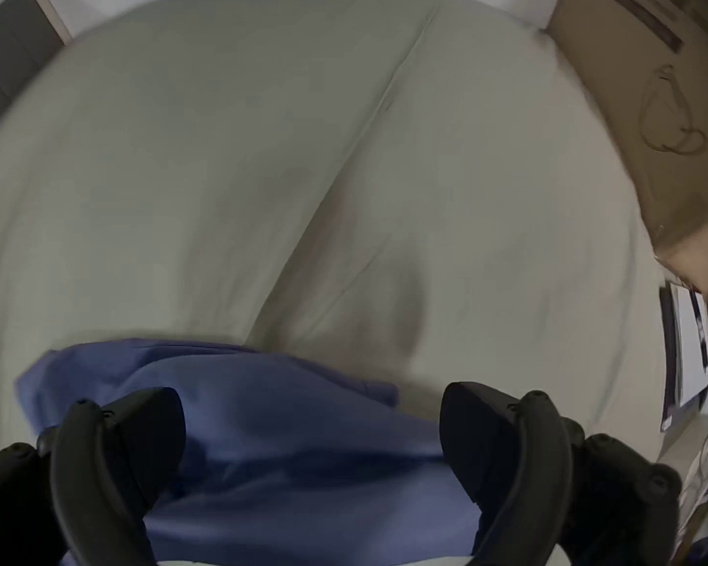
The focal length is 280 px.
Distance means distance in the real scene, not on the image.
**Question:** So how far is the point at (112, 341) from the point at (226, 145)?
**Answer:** I'd say 15.9 cm.

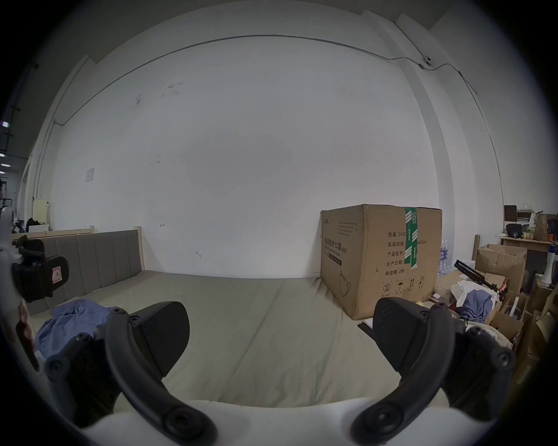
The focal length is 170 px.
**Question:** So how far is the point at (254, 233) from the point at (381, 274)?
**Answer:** I'd say 85.7 cm.

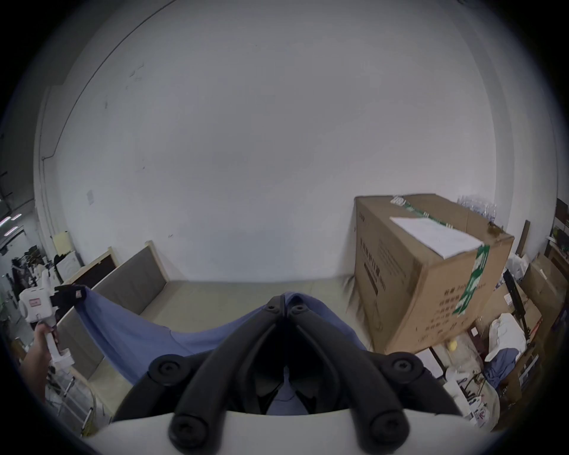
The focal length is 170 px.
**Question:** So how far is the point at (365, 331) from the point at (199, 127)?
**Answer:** I'd say 135.8 cm.

